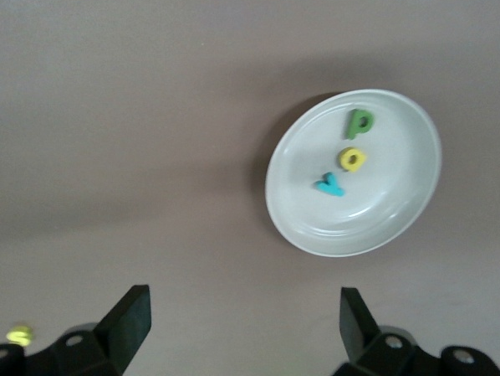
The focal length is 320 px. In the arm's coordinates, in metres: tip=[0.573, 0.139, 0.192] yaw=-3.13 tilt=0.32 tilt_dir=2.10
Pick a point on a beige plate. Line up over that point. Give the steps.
Beige plate: pixel (354, 174)
Where the gripper would land: (227, 162)
Gap right in the image ≈ 0.145 m
Gap up in the image ≈ -0.024 m
Image right, in the arm's axes = (cos(yaw), sin(yaw)) = (cos(-3.13), sin(-3.13)) = (-1.000, -0.012)
Image up, in the arm's axes = (-sin(yaw), cos(yaw)) = (0.012, -1.000)
Move = gap right · image right + gap up · image up = 0.145 · (-1.000, -0.012) + (-0.024) · (0.012, -1.000) = (-0.145, 0.022) m
Goal = tip + move = (0.573, 0.139) + (-0.145, 0.022) = (0.428, 0.161) m
Length of the move = √((-0.145)² + 0.022²) = 0.147 m
Lined up to begin with (within 0.02 m)? 0.147 ≥ 0.02, so no
